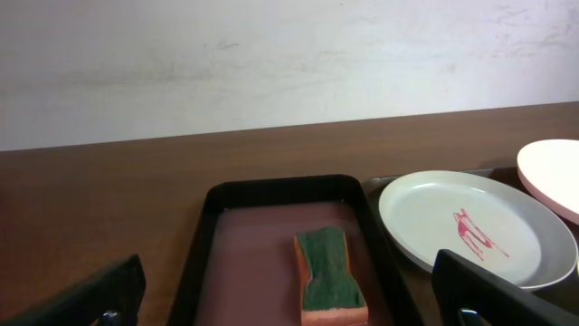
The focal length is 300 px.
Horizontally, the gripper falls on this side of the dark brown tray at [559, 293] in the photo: left
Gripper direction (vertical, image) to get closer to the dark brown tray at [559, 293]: down.
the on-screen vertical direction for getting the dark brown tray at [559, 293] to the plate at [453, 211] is up
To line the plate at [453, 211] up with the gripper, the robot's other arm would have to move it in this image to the left.
